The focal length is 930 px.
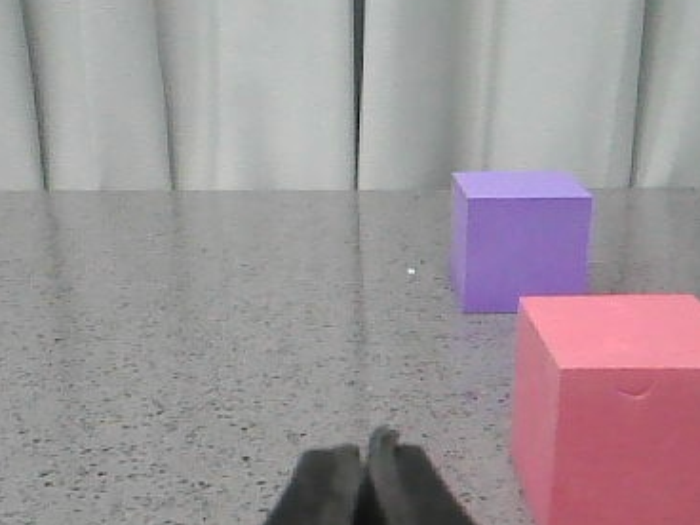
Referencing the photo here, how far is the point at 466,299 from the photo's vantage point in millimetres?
467

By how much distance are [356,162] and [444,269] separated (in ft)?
0.702

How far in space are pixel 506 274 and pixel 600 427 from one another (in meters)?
0.201

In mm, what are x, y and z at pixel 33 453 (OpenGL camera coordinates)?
(-114, -69, -338)

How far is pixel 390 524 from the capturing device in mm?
96

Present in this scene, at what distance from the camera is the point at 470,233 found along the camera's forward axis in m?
0.456

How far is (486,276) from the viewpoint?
18.21 inches

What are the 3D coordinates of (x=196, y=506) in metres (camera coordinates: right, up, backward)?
(-0.050, -0.080, -0.302)

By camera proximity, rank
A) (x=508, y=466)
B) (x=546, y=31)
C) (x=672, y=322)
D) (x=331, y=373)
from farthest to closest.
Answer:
(x=546, y=31), (x=331, y=373), (x=508, y=466), (x=672, y=322)

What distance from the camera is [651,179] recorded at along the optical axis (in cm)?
72.5

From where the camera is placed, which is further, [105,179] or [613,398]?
[105,179]

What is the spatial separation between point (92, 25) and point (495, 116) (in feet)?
0.993

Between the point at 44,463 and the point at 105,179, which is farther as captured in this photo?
the point at 105,179

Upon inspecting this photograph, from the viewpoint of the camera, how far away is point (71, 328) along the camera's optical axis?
0.456 metres

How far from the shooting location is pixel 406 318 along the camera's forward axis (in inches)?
18.18

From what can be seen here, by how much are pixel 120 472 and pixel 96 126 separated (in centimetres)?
43.3

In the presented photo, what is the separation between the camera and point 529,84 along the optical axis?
700mm

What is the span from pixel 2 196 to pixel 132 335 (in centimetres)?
32.2

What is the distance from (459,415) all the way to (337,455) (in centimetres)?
25.3

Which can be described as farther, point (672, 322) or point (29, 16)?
point (29, 16)

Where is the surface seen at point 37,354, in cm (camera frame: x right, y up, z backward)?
(-14.2, -4.2, -42.5)

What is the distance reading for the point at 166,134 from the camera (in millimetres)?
712

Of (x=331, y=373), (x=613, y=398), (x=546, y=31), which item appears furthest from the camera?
(x=546, y=31)
